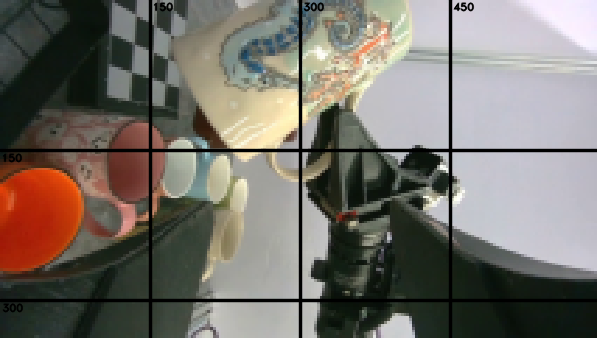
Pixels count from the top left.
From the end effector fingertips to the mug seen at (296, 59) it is 0.086 meters.
